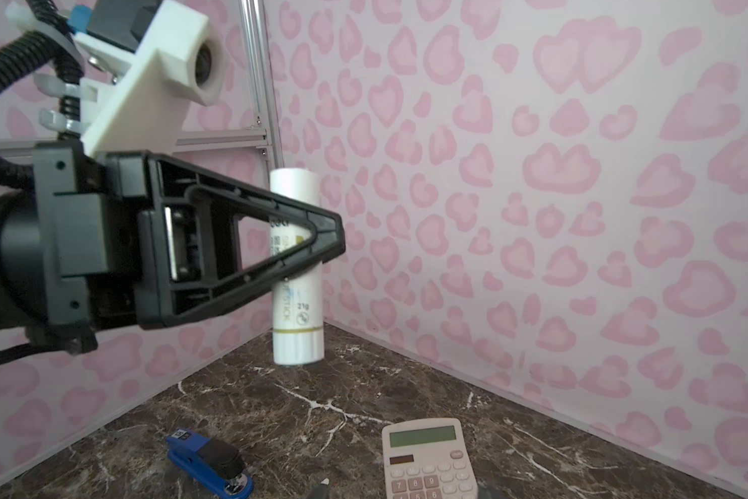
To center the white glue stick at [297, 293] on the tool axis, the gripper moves 4.8 centimeters to the left and 1.1 centimeters up.
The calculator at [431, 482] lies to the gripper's right.
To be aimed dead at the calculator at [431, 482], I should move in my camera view down.
